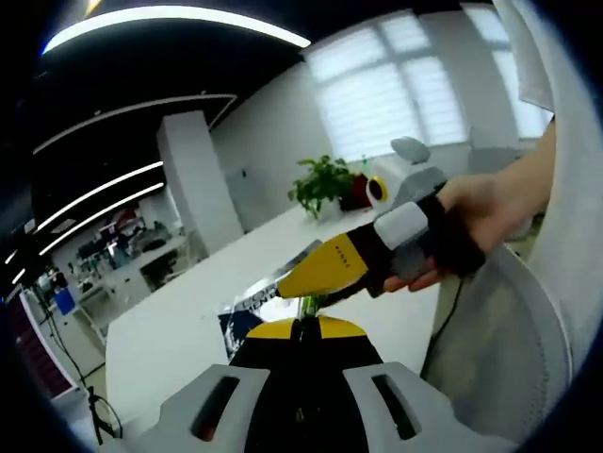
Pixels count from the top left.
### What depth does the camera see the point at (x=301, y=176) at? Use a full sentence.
Seen from the camera, the point at (x=301, y=176) lies at a depth of 2.92 metres.

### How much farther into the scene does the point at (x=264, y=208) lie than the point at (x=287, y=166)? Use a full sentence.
Taking the point at (x=287, y=166) as the reference, the point at (x=264, y=208) is farther away by 0.63 metres.

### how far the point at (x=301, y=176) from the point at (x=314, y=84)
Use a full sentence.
The distance of the point at (x=301, y=176) from the point at (x=314, y=84) is about 1.37 metres.

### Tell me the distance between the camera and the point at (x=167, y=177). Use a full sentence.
The range from the camera to the point at (x=167, y=177) is 2.69 metres.

